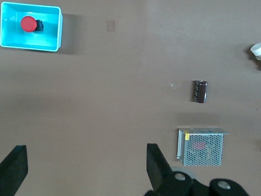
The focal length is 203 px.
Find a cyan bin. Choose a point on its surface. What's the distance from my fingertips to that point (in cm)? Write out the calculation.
Where the fingertips would meet: pixel (88, 149), depth ≈ 16.4 cm
Cyan bin: pixel (30, 46), depth ≈ 53.6 cm
Forward = object depth - fingertip depth = 53.6 - 16.4 = 37.2 cm
Right of the fingertips ≈ -17.6 cm
Down from the fingertips ≈ -13.0 cm
Distance = sqrt(forward^2 + right^2 + down^2) = sqrt(37.2^2 + (-17.6)^2 + (-13.0)^2) = 43.2 cm
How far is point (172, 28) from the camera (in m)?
0.57
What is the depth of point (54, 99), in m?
0.59
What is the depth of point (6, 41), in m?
0.53
